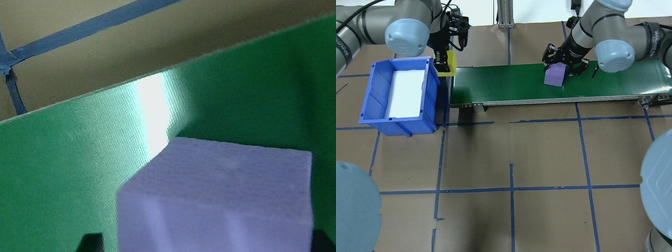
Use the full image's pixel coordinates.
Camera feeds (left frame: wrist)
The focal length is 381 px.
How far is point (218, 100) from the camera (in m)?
0.167
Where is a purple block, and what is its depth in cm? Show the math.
Position in the image: (217, 222)
Endpoints: (117, 221), (313, 221)
Apparent size = 313 - 117 = 196 px
Actual size ≈ 6.6 cm
Distance = focal length × actual size / apparent size = 381 × 6.6 / 196 = 12.8 cm
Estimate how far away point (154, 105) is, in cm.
17.6
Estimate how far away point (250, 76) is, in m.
0.160
